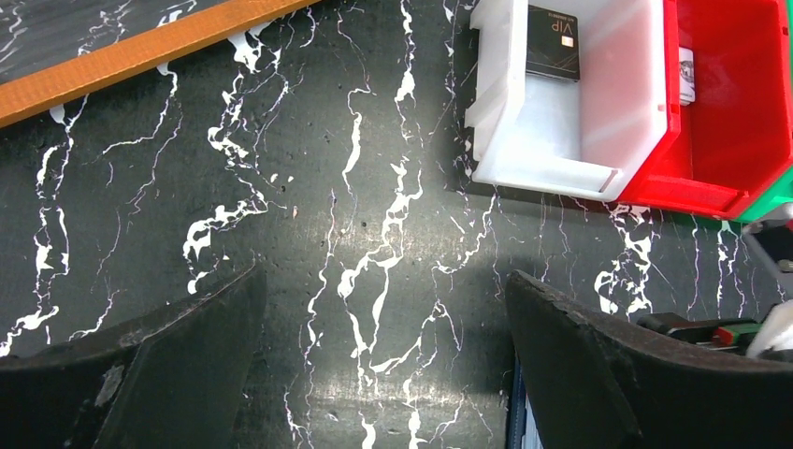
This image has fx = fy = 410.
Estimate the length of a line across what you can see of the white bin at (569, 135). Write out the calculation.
True size ≈ 13.0 cm
Edges: (476, 100), (666, 100)
Apparent size = 666 − 476 = 190 px
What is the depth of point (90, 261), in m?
0.26
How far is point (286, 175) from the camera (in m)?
0.29
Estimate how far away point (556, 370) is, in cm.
10.3
